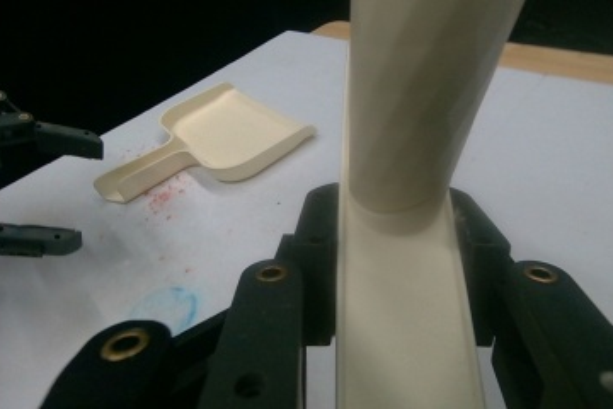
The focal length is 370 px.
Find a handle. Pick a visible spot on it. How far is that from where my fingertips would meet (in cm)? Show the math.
Where the fingertips would meet: at (384, 226), depth ≈ 11.2 cm
Handle: at (121, 184), depth ≈ 32.8 cm
Forward = object depth − fingertip depth = 32.8 − 11.2 = 21.6 cm
Right of the fingertips ≈ -21.7 cm
Down from the fingertips ≈ -2.4 cm
Total distance = √(forward² + right² + down²) = √(21.6² + (-21.7)² + (-2.4)²) = 30.7 cm
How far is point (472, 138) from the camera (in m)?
0.319
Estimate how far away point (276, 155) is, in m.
0.336
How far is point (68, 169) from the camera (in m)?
0.394
